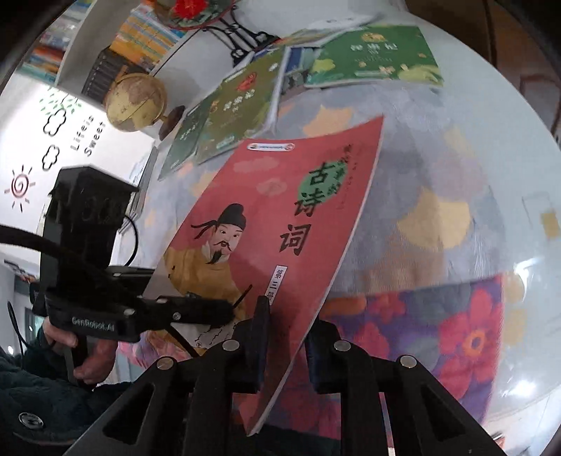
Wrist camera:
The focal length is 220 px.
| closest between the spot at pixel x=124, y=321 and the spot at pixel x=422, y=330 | The spot at pixel x=124, y=321. |
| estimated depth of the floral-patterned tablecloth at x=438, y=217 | 11.3 centimeters. |
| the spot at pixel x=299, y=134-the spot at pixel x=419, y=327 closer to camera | The spot at pixel x=419, y=327. |
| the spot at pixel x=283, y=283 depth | 12.4 centimeters. |
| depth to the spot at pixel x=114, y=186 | 12.8 centimeters. |
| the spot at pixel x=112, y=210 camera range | 13.4 centimeters. |
